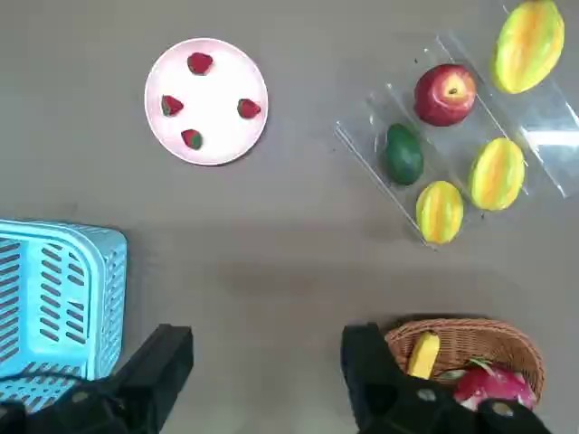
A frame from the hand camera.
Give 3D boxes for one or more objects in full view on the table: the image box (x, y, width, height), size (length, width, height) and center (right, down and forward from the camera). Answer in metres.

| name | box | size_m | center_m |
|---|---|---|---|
| pink plate | [145, 38, 123, 127] | [0.195, 0.192, 0.017] | [-0.135, -0.187, 0.579] |

